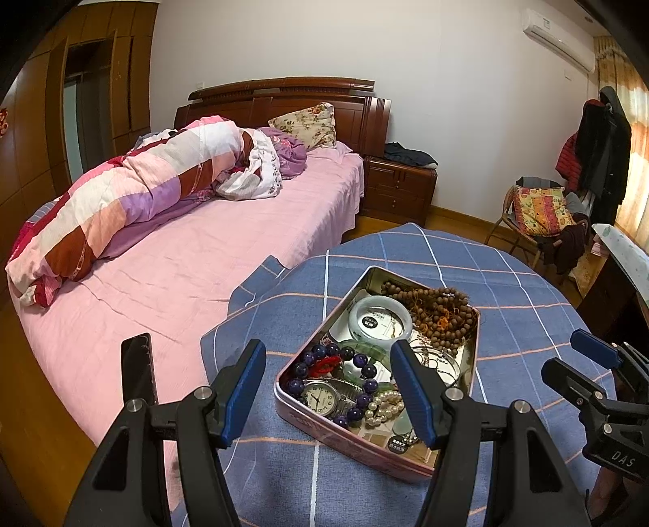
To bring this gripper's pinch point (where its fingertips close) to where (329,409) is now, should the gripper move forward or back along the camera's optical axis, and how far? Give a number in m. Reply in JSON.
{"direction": "forward", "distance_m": 0.055}

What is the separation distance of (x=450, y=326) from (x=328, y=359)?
0.485ft

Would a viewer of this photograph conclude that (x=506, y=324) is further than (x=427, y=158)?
No

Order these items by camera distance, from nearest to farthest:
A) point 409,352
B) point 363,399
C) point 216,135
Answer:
point 409,352
point 363,399
point 216,135

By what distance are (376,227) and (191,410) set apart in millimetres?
1758

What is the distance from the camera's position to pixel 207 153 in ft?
2.432

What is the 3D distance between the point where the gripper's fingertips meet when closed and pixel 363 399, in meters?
0.087

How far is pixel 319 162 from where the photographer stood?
1405 mm

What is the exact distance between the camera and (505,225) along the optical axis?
5.749 ft

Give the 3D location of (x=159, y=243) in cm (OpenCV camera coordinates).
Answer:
(-50.6, -11.1, 62.8)

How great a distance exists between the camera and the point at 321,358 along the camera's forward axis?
207 mm

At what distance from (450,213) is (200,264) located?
209.6cm

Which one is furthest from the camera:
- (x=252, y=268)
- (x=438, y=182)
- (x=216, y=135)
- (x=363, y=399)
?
(x=438, y=182)

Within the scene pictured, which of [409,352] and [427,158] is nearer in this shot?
[409,352]

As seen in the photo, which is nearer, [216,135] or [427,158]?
[216,135]

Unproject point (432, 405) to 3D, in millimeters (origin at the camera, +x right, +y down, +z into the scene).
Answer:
(34, 40, 68)

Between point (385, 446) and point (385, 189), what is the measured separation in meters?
1.732

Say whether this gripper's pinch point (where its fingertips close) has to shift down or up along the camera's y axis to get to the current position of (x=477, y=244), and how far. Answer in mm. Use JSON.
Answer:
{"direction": "up", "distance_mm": 111}

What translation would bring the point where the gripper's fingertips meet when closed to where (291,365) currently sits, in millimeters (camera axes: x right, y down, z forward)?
(-27, 30, 52)

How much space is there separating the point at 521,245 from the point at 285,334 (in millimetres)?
1788

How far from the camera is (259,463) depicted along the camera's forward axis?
6.11 inches

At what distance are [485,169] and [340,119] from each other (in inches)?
50.54

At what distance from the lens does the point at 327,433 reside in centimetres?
15.5

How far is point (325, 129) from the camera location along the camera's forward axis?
1.498m

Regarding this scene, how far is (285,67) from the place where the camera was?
1.505 meters

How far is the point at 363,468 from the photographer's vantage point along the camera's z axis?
15.6 centimetres

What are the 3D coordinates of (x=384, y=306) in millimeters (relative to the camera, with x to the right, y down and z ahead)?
(68, 31, 294)
